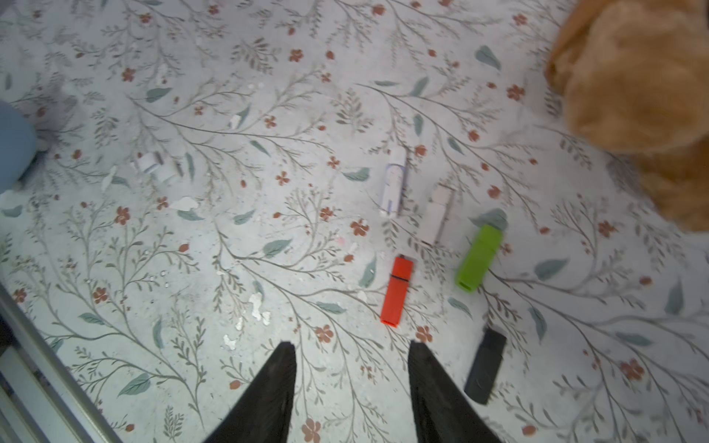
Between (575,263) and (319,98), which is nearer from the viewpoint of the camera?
(575,263)

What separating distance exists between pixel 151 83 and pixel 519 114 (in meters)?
0.411

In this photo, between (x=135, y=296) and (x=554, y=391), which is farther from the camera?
(x=135, y=296)

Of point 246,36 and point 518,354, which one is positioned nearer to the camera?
point 518,354

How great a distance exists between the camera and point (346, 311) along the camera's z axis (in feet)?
0.744

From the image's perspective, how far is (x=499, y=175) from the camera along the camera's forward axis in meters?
0.236

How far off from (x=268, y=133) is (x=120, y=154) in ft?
0.569

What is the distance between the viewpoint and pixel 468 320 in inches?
8.50

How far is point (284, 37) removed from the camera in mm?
288

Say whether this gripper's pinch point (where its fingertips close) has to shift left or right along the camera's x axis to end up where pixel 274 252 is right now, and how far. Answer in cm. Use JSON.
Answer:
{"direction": "left", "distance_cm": 7.6}

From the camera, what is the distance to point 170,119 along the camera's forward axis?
282mm

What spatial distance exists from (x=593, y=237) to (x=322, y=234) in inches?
9.56

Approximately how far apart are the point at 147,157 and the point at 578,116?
15.19 inches

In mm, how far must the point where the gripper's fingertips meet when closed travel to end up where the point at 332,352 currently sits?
142

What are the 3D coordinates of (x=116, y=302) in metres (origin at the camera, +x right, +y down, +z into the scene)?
(-0.237, 0.080, 0.249)

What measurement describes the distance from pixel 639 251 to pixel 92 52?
0.623 meters

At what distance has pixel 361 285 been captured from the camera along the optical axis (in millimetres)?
229

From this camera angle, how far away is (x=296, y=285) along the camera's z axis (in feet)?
0.771

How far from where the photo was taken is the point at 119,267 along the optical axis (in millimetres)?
255

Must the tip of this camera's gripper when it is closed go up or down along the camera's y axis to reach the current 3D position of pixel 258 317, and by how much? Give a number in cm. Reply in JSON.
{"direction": "down", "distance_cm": 3.8}

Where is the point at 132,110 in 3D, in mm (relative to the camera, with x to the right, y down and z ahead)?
(-257, -116, 289)

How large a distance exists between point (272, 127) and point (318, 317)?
7.45 inches

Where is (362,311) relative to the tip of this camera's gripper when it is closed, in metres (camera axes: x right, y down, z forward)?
(0.010, 0.029, 0.130)

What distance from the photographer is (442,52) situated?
265 mm

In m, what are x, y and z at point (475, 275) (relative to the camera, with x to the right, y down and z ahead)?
(0.107, 0.047, 0.213)
